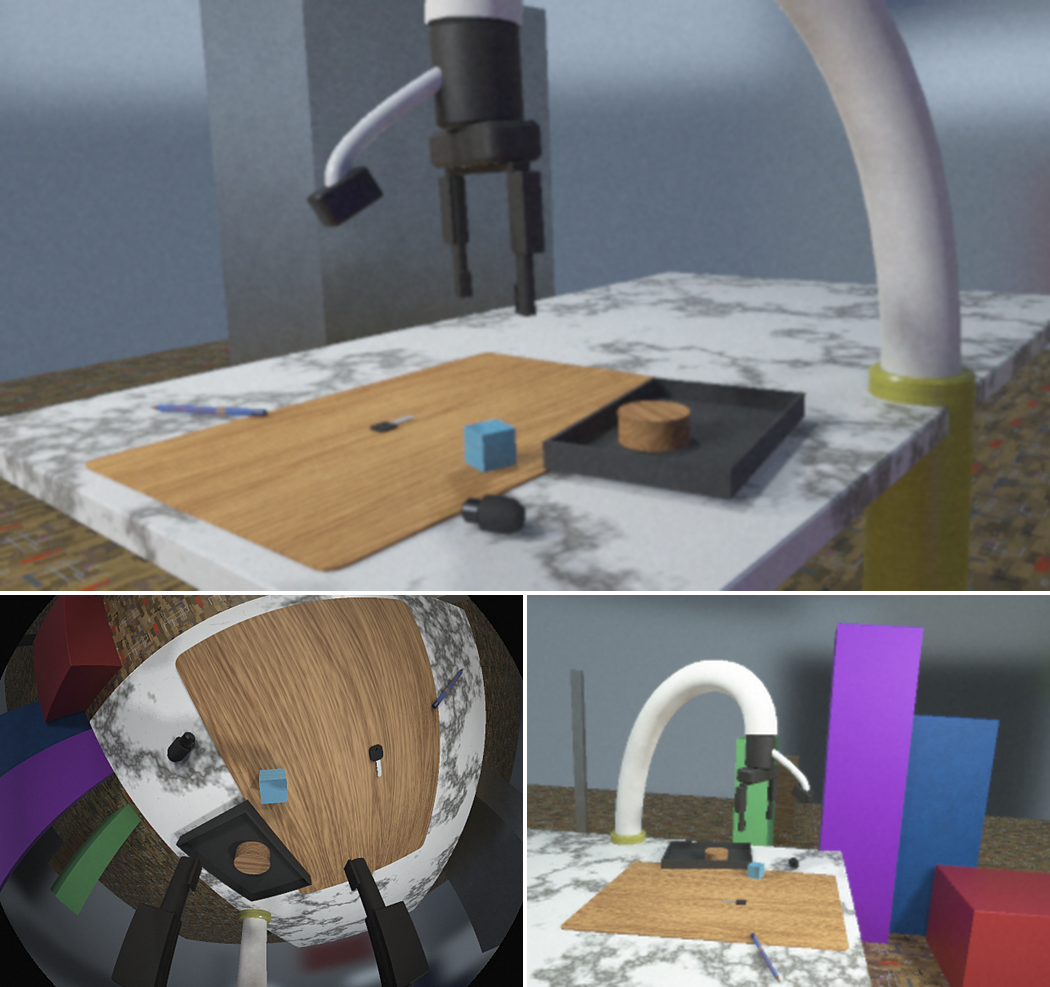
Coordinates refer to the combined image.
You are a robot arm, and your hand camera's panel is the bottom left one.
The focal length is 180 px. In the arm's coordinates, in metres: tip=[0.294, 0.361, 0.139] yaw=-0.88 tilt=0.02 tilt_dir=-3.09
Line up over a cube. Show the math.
Cube: pixel (273, 786)
Going straight down, the gripper lands at: (272, 796)
Gap right in the picture ≈ 0.000 m
Gap up in the picture ≈ 0.012 m
Picture right, in the arm's axes = (cos(yaw), sin(yaw)) = (cos(-0.88), sin(-0.88)) = (0.637, -0.771)
Picture up, in the arm's axes = (-sin(yaw), cos(yaw)) = (0.771, 0.637)
Move = gap right × picture right + gap up × picture up = 0.000 × (0.637, -0.771) + 0.012 × (0.771, 0.637) = (0.009, 0.008) m
Goal = tip + move = (0.294, 0.361) + (0.009, 0.008) = (0.303, 0.369) m
Distance to move = √(0.009² + 0.008²) = 0.012 m
Lined up before the move (within 0.02 m)? 0.012 < 0.02, so yes
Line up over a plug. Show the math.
Plug: pixel (180, 747)
Going straight down, the gripper lands at: (272, 796)
Gap right in the picture ≈ -0.100 m
Gap up in the picture ≈ 0.052 m
Picture right, in the arm's axes = (cos(yaw), sin(yaw)) = (cos(-0.88), sin(-0.88)) = (0.637, -0.771)
Picture up, in the arm's axes = (-sin(yaw), cos(yaw)) = (0.771, 0.637)
Move = gap right × picture right + gap up × picture up = -0.100 × (0.637, -0.771) + 0.052 × (0.771, 0.637) = (-0.024, 0.110) m
Goal = tip + move = (0.294, 0.361) + (-0.024, 0.110) = (0.270, 0.471) m
Distance to move = √((-0.024)² + 0.110²) = 0.113 m
Lined up before the move (within 0.02 m)? 0.113 ≥ 0.02, so no
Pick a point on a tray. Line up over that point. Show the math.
Tray: pixel (225, 845)
Going straight down, the gripper lands at: (272, 796)
Gap right in the picture ≈ -0.067 m
Gap up in the picture ≈ -0.106 m
Picture right, in the arm's axes = (cos(yaw), sin(yaw)) = (cos(-0.88), sin(-0.88)) = (0.637, -0.771)
Picture up, in the arm's axes = (-sin(yaw), cos(yaw)) = (0.771, 0.637)
Move = gap right × picture right + gap up × picture up = -0.067 × (0.637, -0.771) + (-0.106) × (0.771, 0.637) = (-0.124, -0.016) m
Goal = tip + move = (0.294, 0.361) + (-0.124, -0.016) = (0.170, 0.345) m
Distance to move = √((-0.124)² + (-0.016)²) = 0.125 m
Lined up before the move (within 0.02 m)? 0.125 ≥ 0.02, so no
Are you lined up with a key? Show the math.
Key: pixel (377, 757)
Going straight down, the gripper lands at: (272, 796)
Gap right in the picture ≈ 0.128 m
Gap up in the picture ≈ 0.046 m
Picture right, in the arm's axes = (cos(yaw), sin(yaw)) = (cos(-0.88), sin(-0.88)) = (0.637, -0.771)
Picture up, in the arm's axes = (-sin(yaw), cos(yaw)) = (0.771, 0.637)
Move = gap right × picture right + gap up × picture up = 0.128 × (0.637, -0.771) + 0.046 × (0.771, 0.637) = (0.117, -0.069) m
Goal = tip + move = (0.294, 0.361) + (0.117, -0.069) = (0.411, 0.292) m
Distance to move = √(0.117² + (-0.069)²) = 0.136 m
Lined up (within 0.02 m)? 0.136 ≥ 0.02, so no
